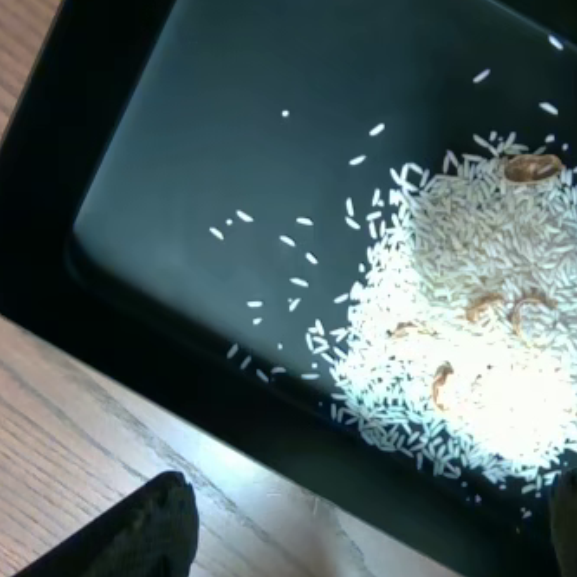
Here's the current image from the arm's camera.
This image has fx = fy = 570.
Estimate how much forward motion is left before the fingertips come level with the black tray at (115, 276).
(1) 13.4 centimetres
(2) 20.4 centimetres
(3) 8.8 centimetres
1

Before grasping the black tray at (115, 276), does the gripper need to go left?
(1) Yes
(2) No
1

